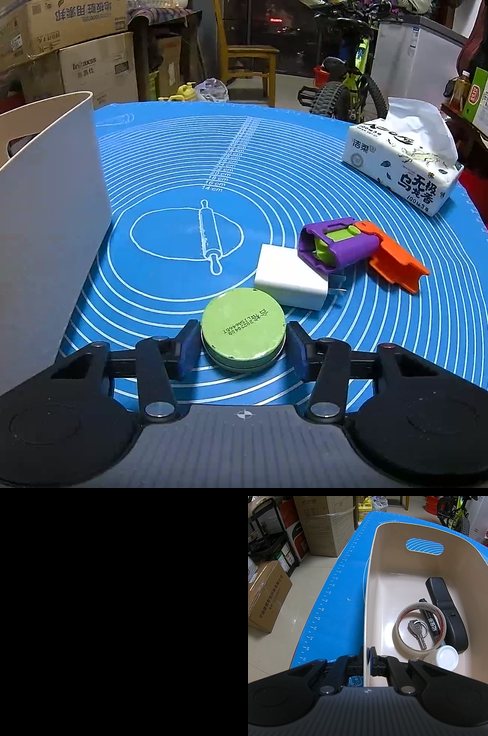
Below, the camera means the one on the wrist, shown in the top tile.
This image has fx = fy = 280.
Distance of the white charger @ (289,280) from the lens in inches? about 6.6 in
Is the tissue pack @ (402,168) in front of the blue mat @ (179,157), as seen from the camera? True or false? true
What's the depth to point (202,87) in inches? about 61.1 in
Check whether the distance from the camera to the round green tin @ (243,332) exceeds 8.5 in. True or false? false
What's the depth to point (61,55) in inches? about 22.1 in
Calculate the distance from point (289,251) to the white charger @ (289,280). (in inches) about 0.9 in
How far off is point (358,121) from whoever took this picture in inches? about 28.0 in
Check: point (321,52) nearer than 40 in to camera? True or false? false
